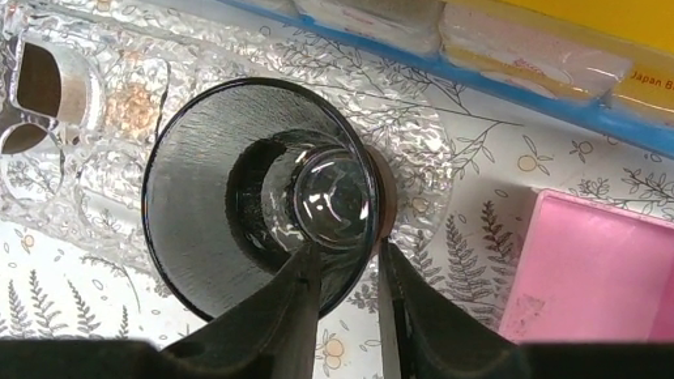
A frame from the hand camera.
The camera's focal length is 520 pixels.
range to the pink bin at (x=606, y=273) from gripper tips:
15.1 cm
